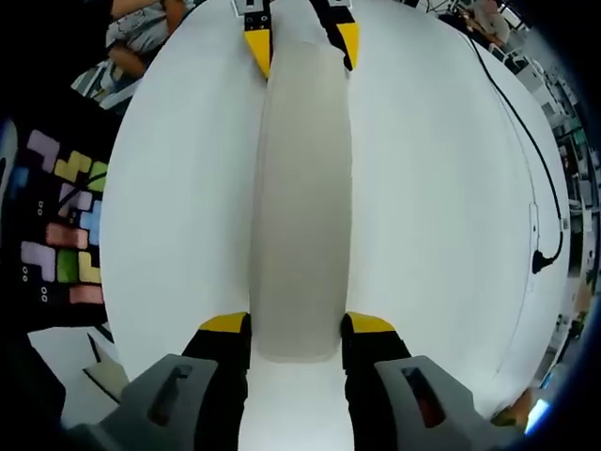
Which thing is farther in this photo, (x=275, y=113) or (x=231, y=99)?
(x=231, y=99)

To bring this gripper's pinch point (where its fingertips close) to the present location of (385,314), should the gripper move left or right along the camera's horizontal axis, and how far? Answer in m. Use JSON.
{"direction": "right", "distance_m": 0.060}

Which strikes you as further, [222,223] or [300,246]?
[222,223]

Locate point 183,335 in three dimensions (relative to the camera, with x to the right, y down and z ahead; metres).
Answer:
(-0.105, 0.102, 0.140)

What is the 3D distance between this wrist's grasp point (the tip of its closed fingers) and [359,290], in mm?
38

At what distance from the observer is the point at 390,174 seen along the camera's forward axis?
14.4 cm

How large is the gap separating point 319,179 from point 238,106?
123 millimetres

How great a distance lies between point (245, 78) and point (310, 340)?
0.225m

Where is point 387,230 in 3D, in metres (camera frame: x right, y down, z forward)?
(0.069, 0.004, 0.141)

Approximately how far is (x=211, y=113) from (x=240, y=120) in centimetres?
3.4

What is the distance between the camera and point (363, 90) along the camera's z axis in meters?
0.149

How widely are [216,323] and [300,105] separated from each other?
12.1 cm

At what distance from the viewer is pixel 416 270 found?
5.46 inches

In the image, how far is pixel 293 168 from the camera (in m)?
0.091

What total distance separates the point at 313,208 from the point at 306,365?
0.441ft

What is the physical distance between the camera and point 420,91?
0.488 feet

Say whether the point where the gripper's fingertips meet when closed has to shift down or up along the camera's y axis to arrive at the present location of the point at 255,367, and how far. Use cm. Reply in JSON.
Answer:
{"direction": "down", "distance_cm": 6.9}

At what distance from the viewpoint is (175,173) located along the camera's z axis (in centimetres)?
14.9

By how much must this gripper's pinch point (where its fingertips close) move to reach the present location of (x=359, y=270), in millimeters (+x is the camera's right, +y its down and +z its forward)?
(35, -22, 12)

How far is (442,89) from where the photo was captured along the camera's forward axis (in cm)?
14.9

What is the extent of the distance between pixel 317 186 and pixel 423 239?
11.0cm

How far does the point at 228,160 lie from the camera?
0.148 meters

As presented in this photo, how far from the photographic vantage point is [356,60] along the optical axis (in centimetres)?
14.0

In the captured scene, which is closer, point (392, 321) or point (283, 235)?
point (283, 235)

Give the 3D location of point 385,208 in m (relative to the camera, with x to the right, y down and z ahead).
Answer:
(0.068, -0.013, 0.142)
